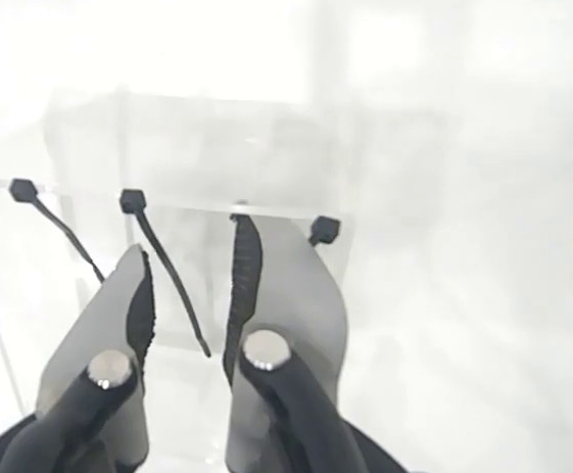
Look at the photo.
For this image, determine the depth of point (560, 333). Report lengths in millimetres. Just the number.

153

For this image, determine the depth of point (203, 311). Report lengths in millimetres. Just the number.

165

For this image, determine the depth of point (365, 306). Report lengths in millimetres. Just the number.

156

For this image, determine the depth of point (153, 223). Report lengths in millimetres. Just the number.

146

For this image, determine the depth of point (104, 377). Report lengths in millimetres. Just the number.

74

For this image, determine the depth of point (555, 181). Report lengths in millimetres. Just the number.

129

